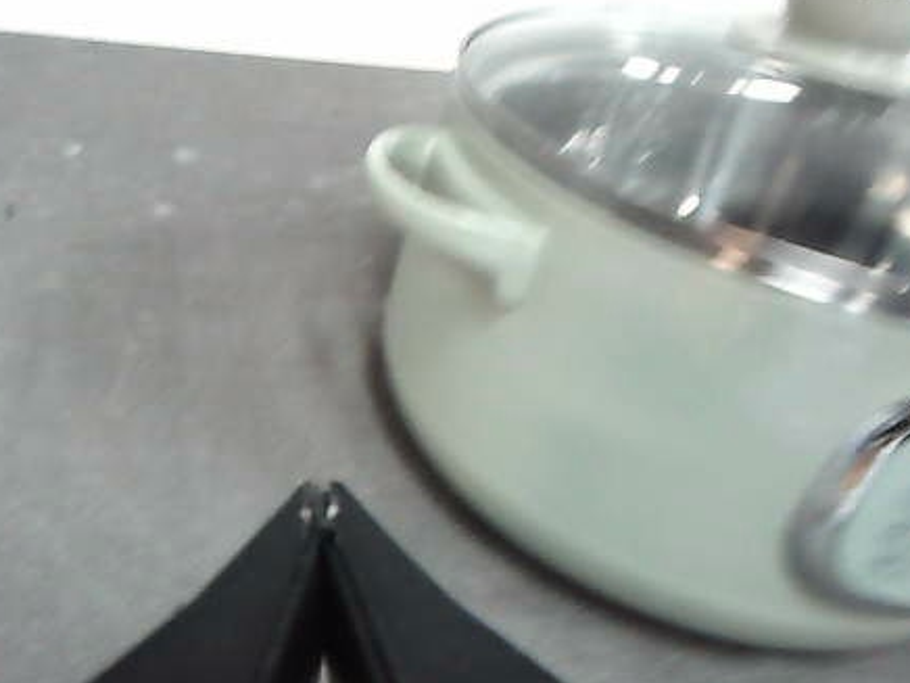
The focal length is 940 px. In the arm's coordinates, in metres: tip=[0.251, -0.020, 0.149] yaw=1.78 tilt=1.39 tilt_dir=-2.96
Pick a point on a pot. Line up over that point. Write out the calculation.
Pot: pixel (677, 312)
Spot straight below the gripper: below the image
Gap right in the image ≈ 0.098 m
Gap up in the image ≈ 0.114 m
Image right, in the arm's axes = (cos(yaw), sin(yaw)) = (cos(1.78), sin(1.78)) = (-0.208, 0.978)
Image up, in the arm's axes = (-sin(yaw), cos(yaw)) = (-0.978, -0.208)
Move = gap right · image right + gap up · image up = 0.098 · (-0.208, 0.978) + 0.114 · (-0.978, -0.208) = (-0.132, 0.072) m
Goal = tip + move = (0.251, -0.020) + (-0.132, 0.072) = (0.119, 0.052) m
Distance to move = √((-0.132)² + 0.072²) = 0.150 m
Lined up already (within 0.02 m)? 0.150 ≥ 0.02, so no
